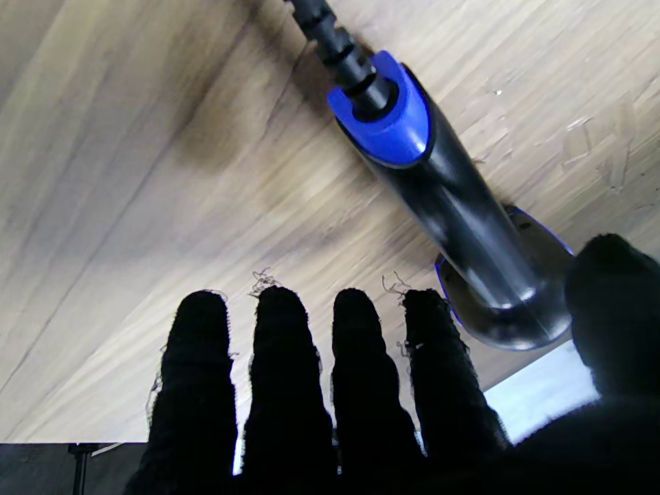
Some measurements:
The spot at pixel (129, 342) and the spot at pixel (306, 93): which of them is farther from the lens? My answer is the spot at pixel (129, 342).
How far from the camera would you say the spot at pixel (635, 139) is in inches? 8.2 in from the camera.
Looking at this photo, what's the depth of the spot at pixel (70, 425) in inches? Looks like 9.5 in.
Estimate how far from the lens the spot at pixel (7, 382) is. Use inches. About 7.7 in from the camera.
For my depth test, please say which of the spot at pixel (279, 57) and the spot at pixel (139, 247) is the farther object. I think the spot at pixel (139, 247).
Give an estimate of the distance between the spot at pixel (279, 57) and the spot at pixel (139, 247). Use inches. Best guess: 3.8 in.
